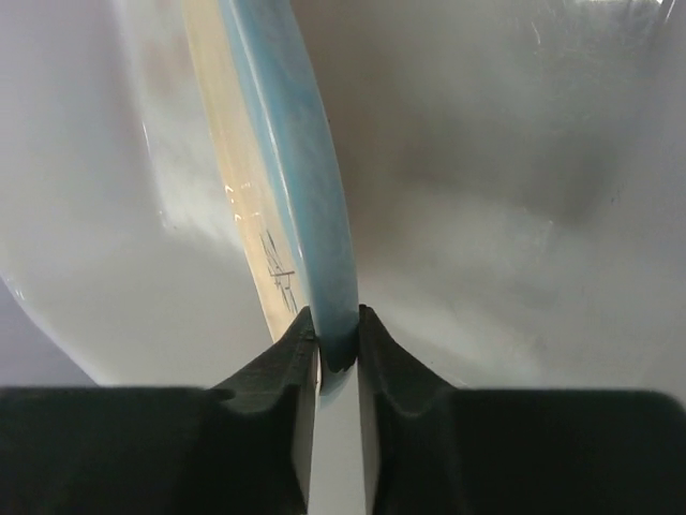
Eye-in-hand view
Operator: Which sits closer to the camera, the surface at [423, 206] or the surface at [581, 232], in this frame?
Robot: The surface at [581, 232]
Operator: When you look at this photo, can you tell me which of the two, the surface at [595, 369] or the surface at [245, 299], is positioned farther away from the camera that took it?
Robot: The surface at [245, 299]
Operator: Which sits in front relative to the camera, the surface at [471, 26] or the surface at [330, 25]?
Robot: The surface at [471, 26]
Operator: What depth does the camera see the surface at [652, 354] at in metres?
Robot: 0.176 m
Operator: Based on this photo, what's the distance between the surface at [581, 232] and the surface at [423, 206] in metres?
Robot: 0.072 m
